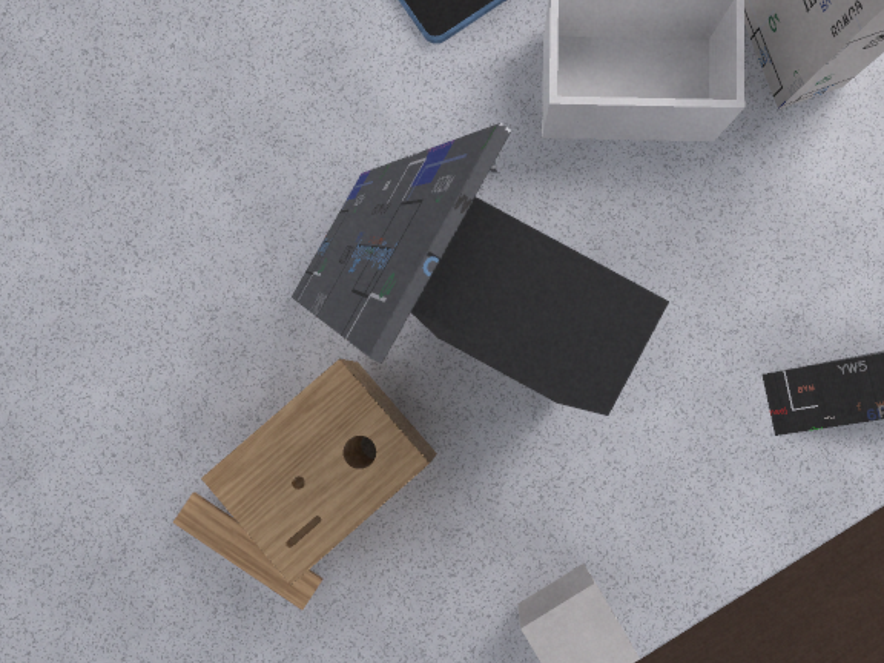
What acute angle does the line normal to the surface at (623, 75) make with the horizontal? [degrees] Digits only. 90
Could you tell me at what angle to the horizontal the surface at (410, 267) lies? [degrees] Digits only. 65
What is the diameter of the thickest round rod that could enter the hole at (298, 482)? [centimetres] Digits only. 0.8
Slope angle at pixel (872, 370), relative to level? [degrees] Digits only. 19
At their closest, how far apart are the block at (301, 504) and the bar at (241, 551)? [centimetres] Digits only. 0.7
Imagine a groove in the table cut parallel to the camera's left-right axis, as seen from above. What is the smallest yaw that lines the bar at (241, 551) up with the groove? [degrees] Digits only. 34
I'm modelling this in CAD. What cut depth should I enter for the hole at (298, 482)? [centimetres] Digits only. 0.7
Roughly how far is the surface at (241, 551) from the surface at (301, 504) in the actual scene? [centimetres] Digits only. 8.7
